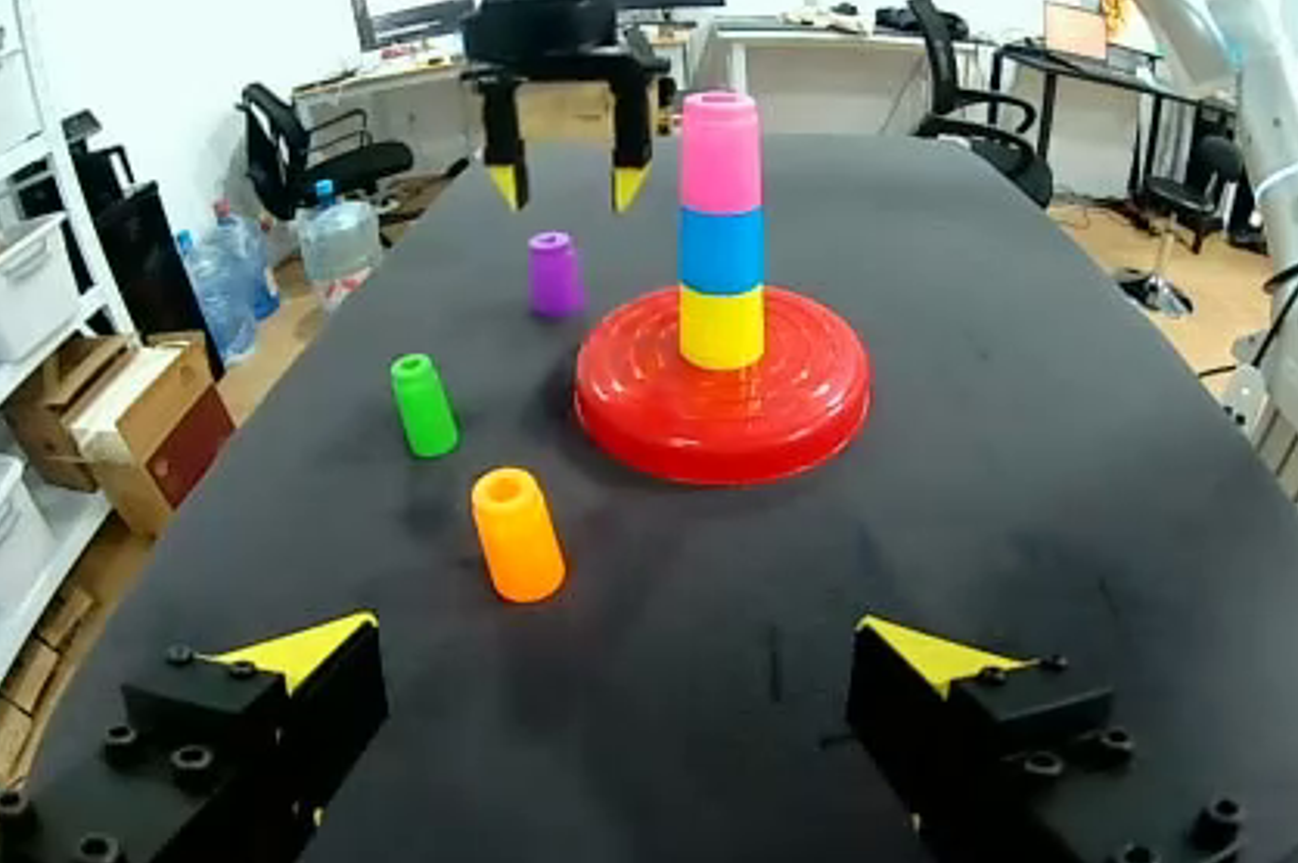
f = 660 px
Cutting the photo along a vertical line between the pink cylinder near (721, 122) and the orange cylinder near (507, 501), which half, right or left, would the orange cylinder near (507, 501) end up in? left
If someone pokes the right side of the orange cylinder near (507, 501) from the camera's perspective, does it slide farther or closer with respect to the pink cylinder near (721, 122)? farther
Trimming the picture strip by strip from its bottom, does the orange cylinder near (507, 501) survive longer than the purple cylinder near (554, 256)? no
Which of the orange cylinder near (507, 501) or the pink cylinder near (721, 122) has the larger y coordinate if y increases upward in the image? the pink cylinder
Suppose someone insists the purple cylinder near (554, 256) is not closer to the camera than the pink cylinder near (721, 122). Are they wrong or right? right
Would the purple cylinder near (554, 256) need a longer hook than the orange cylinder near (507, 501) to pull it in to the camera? yes
